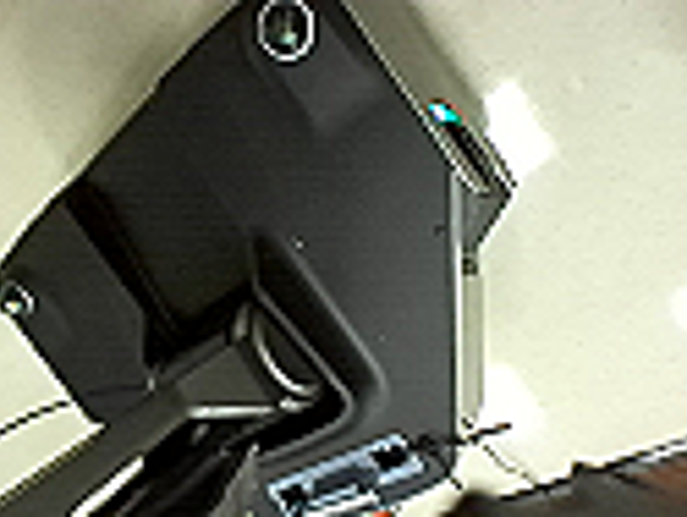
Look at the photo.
* **farther from viewpoint pixel (491, 459) vs pixel (228, 118):** Pixel (491, 459).
* **depth of pixel (464, 68):** 68.1 centimeters.
* **farther one between pixel (118, 343) and pixel (134, 63):** Pixel (134, 63).
* **Euclidean pixel (19, 123)–pixel (134, 63):** 28.7 centimeters.
* **pixel (19, 123) camera range:** 90.0 centimeters.
* **camera range to pixel (524, 30):** 65.0 centimeters.
